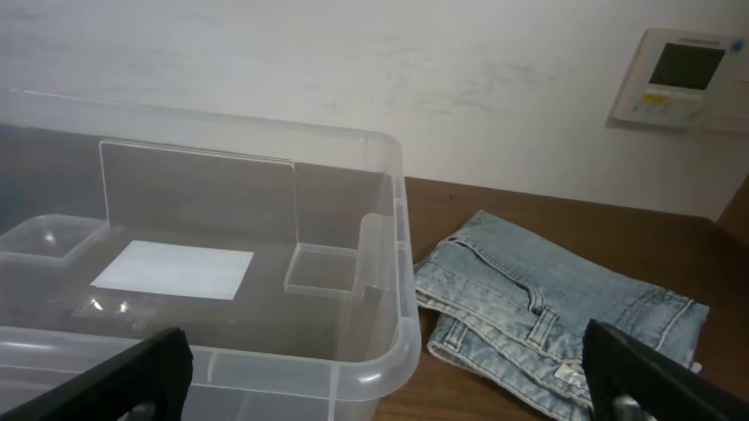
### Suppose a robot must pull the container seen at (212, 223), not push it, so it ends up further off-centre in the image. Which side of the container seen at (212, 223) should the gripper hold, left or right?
left

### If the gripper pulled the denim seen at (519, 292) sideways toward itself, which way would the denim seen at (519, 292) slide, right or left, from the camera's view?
left

